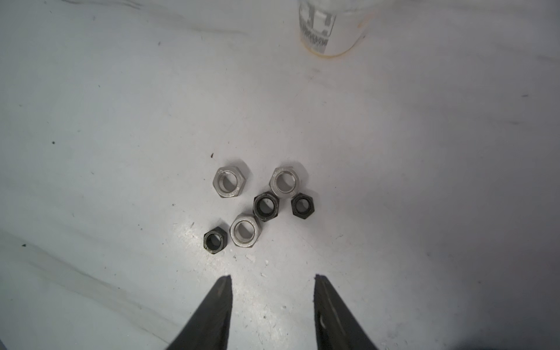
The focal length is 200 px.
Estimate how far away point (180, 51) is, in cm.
17.4
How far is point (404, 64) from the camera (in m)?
0.160
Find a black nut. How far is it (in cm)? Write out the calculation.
Position in the image: (300, 212)
Edges: (300, 193), (304, 218)
Size in pixels = sqrt((304 - 300)^2 + (218 - 193)^2) = 25 px
Actual size: about 1.9 cm
Distance = focal length * actual size / size in pixels = 200 * 1.9 / 25 = 15.2 cm
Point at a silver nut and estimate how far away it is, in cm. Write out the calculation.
Position in the image: (226, 192)
Edges: (212, 182), (245, 180)
Size in pixels = sqrt((245 - 212)^2 + (182 - 180)^2) = 33 px
Actual size: about 2.7 cm
Distance = focal length * actual size / size in pixels = 200 * 2.7 / 33 = 16.4 cm
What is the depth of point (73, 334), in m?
0.173
